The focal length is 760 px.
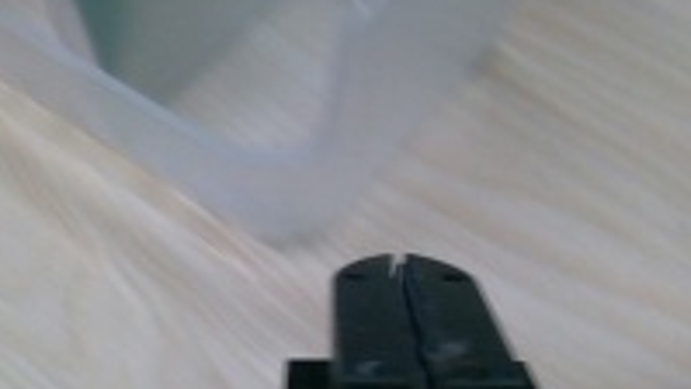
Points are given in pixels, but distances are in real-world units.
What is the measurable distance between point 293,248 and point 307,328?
2.8cm

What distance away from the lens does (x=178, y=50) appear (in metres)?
0.265

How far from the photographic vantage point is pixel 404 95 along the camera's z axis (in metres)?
0.228

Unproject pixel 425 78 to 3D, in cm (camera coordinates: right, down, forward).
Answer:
(2.4, -3.5, 23.5)

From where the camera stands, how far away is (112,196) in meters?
0.242

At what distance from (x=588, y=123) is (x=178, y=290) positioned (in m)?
0.147

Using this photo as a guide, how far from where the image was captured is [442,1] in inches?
8.53

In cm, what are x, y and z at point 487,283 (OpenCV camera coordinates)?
(4.2, 2.6, 22.1)

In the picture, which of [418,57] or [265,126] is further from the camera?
[265,126]

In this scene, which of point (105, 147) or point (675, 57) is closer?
point (105, 147)

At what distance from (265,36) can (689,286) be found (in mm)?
168

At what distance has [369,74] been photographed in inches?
7.77

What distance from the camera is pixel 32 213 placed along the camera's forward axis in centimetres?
23.8

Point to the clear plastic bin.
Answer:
[317,88]

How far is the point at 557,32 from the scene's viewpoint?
0.950 ft

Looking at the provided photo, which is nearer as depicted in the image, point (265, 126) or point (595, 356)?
point (595, 356)

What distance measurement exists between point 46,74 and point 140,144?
0.123ft

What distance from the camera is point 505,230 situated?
0.233 m
